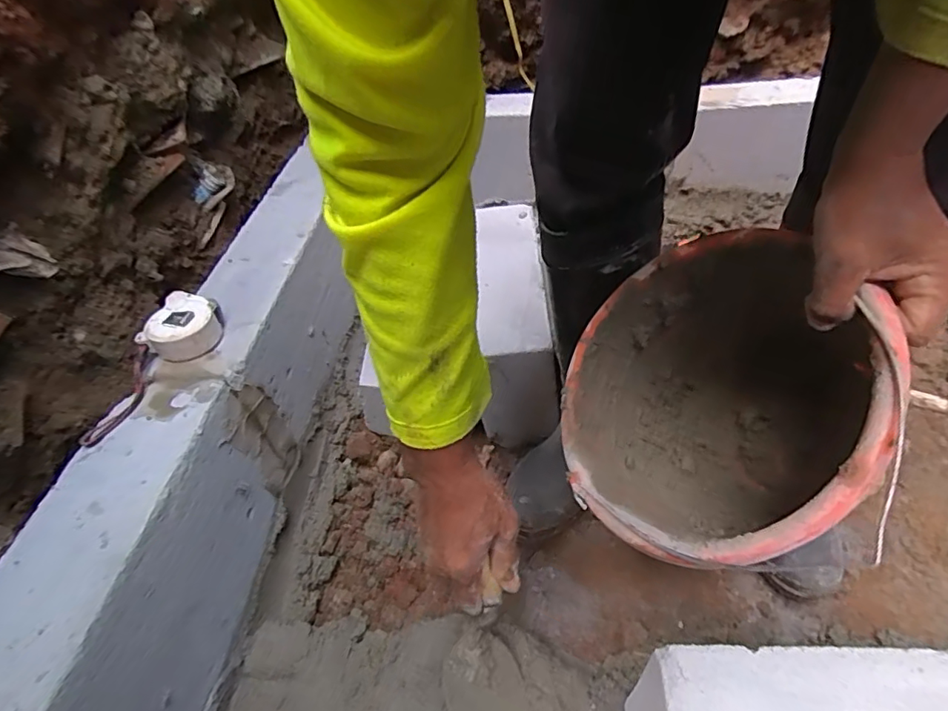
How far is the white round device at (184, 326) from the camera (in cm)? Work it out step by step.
Opposite edges: (206, 297), (162, 361)
Real size: about 7.8 cm
Size in pixels = sqrt((206 - 162)^2 + (361 - 297)^2) = 78 px
Focal length: about 530 px
Distance from the camera = focal length * real size / size in pixels = 530 * 7.8 / 78 = 53.0 cm
